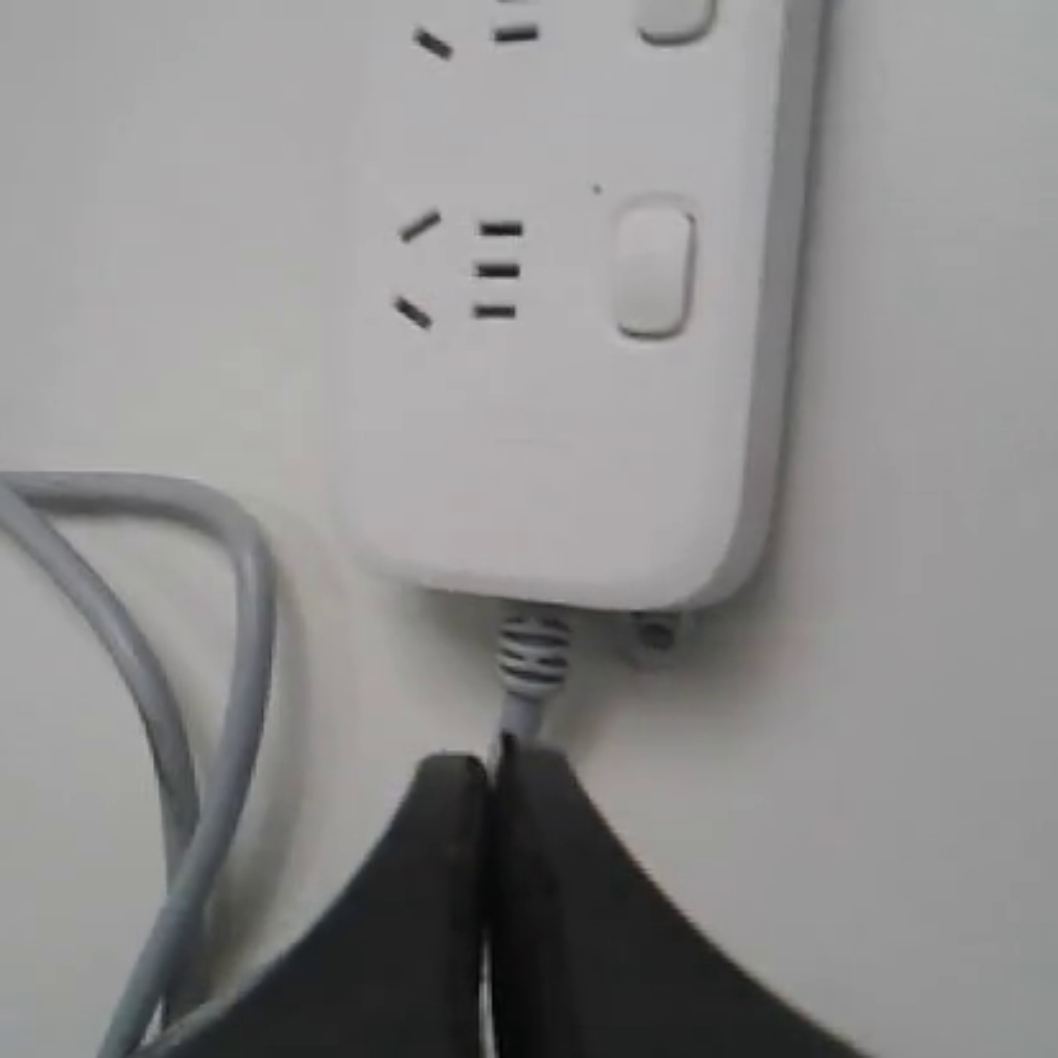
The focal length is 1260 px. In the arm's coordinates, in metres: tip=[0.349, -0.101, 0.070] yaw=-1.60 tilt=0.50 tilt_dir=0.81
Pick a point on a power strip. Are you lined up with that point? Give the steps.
Power strip: pixel (562, 382)
Going straight down, the gripper lands at: (709, 733)
Gap right in the picture ≈ -0.018 m
Gap up in the picture ≈ 0.056 m
Picture right, in the arm's axes = (cos(yaw), sin(yaw)) = (cos(-1.60), sin(-1.60)) = (-0.029, -1.000)
Picture up, in the arm's axes = (-sin(yaw), cos(yaw)) = (1.000, -0.029)
Move = gap right · picture right + gap up · picture up = -0.018 · (-0.029, -1.000) + 0.056 · (1.000, -0.029) = (0.057, 0.016) m
Goal = tip + move = (0.349, -0.101) + (0.057, 0.016) = (0.406, -0.085) m
Distance to move = √(0.057² + 0.016²) = 0.059 m
Lined up (within 0.02 m)? 0.059 ≥ 0.02, so no
